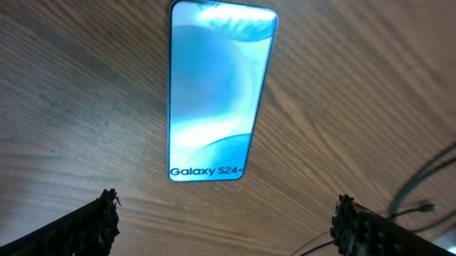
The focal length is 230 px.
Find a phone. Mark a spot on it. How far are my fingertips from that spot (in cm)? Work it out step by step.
Where the fingertips would meet: at (226, 210), depth ≈ 9.5 cm
Phone: at (222, 32), depth ≈ 16.1 cm
Forward = object depth − fingertip depth = 16.1 − 9.5 = 6.6 cm
Right of the fingertips ≈ -0.3 cm
Down from the fingertips ≈ -10.1 cm
Total distance = √(forward² + right² + down²) = √(6.6² + (-0.3)² + (-10.1)²) = 12.1 cm
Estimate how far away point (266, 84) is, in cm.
19.8
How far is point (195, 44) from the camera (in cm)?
16.2
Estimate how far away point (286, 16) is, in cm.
17.2
